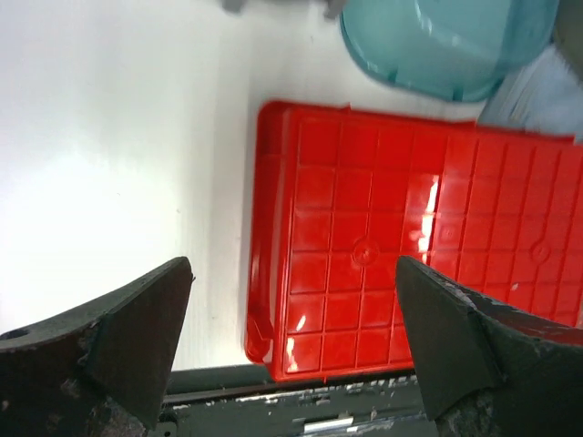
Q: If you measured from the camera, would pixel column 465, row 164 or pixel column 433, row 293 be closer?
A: pixel column 433, row 293
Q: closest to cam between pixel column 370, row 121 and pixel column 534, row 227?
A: pixel column 370, row 121
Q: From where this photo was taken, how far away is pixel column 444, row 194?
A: 36.8 centimetres
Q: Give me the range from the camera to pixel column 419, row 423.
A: 51.0 centimetres
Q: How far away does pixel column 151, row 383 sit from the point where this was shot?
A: 10.7 centimetres
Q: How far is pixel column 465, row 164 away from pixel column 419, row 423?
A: 38.1 centimetres
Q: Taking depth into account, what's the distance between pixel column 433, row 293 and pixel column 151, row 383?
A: 9.0 centimetres
